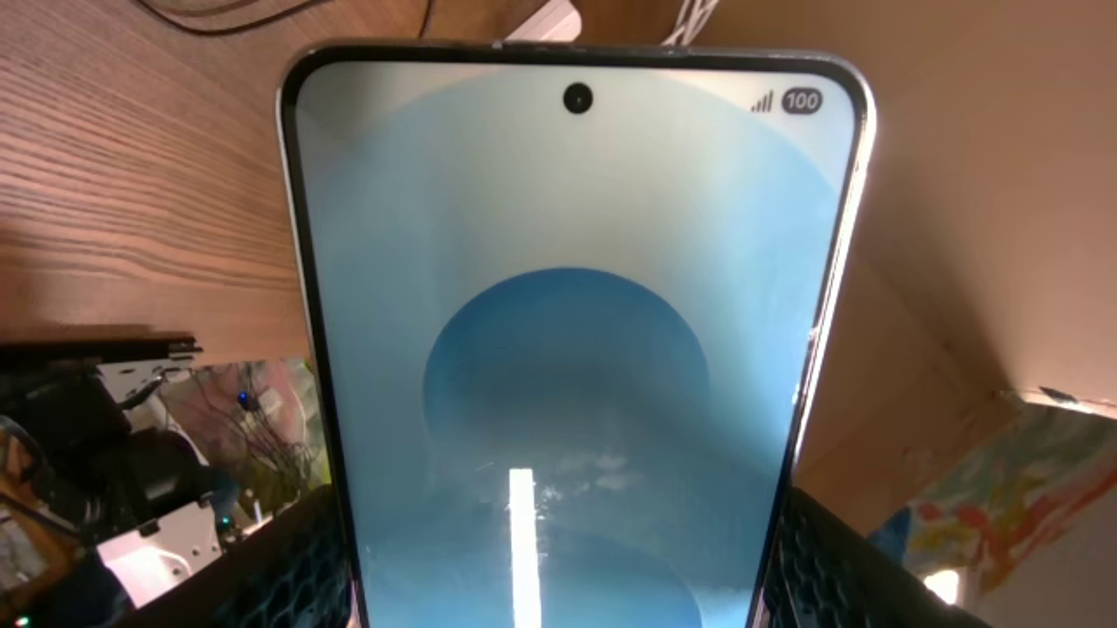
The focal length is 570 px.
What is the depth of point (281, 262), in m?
0.592
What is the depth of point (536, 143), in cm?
7.0
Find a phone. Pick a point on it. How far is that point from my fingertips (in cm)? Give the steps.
Where the fingertips would meet: pixel (553, 515), depth: about 9.5 cm
Phone: pixel (571, 206), depth: about 7.2 cm
Ahead = object depth - fingertip depth = 7.2 - 9.5 = -2.3 cm
Right of the fingertips: about 0.2 cm
Down from the fingertips: about -4.7 cm
Straight-line distance = sqrt(ahead^2 + right^2 + down^2) = sqrt((-2.3)^2 + 0.2^2 + (-4.7)^2) = 5.2 cm
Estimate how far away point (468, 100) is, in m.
0.068
